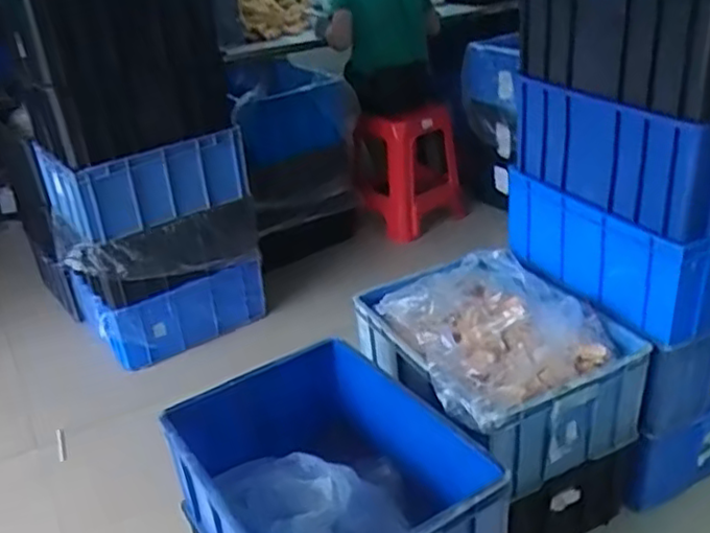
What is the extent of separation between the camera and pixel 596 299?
5.083ft

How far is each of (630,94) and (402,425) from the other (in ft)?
2.566

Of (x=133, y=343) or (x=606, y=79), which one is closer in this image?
(x=606, y=79)

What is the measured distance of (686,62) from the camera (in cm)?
121.4

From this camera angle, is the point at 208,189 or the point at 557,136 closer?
the point at 557,136

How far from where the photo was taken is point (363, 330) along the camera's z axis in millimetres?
1615

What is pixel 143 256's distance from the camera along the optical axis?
2.094 metres

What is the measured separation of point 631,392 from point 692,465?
0.375 metres

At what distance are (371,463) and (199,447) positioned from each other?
13.68 inches

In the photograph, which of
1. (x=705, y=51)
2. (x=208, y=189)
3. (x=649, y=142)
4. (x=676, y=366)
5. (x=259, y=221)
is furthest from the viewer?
(x=259, y=221)

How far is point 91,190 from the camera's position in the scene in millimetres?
2101

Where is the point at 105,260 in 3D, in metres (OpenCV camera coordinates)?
(-0.736, -0.017, 2.090)

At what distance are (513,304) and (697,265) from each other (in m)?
0.371

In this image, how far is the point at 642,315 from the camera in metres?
1.455

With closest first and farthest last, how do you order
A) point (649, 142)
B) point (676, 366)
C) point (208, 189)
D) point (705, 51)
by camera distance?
point (705, 51), point (649, 142), point (676, 366), point (208, 189)

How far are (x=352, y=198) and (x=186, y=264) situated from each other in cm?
95.8

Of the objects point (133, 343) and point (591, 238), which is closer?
point (591, 238)

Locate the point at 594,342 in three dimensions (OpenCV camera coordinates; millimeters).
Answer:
(490, 155, 1459)

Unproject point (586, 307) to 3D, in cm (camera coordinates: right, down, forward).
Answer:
(50.3, 9.0, 155.0)

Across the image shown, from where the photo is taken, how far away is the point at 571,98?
1493mm

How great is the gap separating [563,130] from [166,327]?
132.3cm

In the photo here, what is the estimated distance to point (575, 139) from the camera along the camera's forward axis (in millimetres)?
1513

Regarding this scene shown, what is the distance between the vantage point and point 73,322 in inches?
108.57
